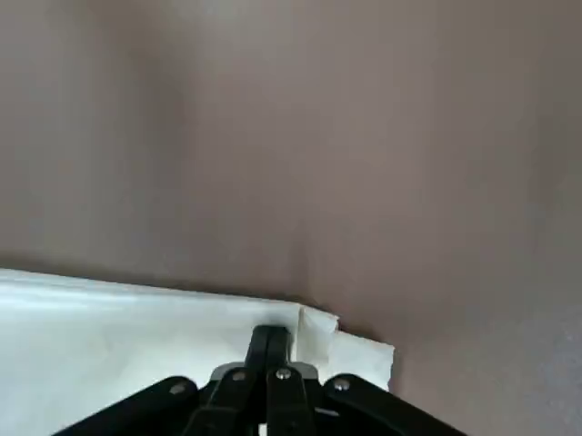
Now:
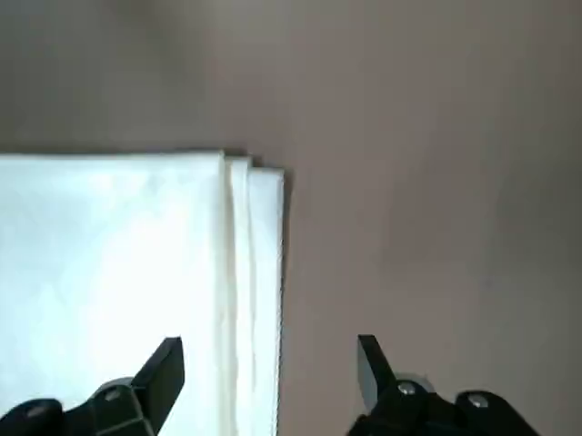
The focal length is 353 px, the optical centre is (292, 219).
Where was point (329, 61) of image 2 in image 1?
[447, 172]
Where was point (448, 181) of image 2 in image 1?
out of view
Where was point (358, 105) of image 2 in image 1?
[500, 238]
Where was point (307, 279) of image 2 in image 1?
out of view
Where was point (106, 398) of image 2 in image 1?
on the gripper
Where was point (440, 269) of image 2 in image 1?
out of view
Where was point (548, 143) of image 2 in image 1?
out of view
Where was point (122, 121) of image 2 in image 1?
[93, 259]
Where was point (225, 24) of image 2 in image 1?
[275, 116]
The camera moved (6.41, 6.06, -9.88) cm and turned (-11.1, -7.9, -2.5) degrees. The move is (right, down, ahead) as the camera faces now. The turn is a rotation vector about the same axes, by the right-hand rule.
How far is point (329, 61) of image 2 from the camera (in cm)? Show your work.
Same point in image 1: (447, 172)
Lens distortion: small
With the camera's turn undone = (447, 172) rotated by (11.1, 7.9, 2.5) degrees = (522, 102)
Parallax in x = 522 - 329 = 193 px
Pixels from centre = 522 - 292 = 230 px
Depth = (focal length * move right - pixels from centre * move ahead) / parallax = (353 * 6.41 - 230 * (-9.88)) / 193 = (2262.73 - (-2272.4)) / 193 = 4535.13 / 193 = 23.5 cm
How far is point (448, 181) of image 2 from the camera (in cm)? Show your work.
Same point in image 1: out of view, so can't triangulate
Depth by eye: about 22.4 cm
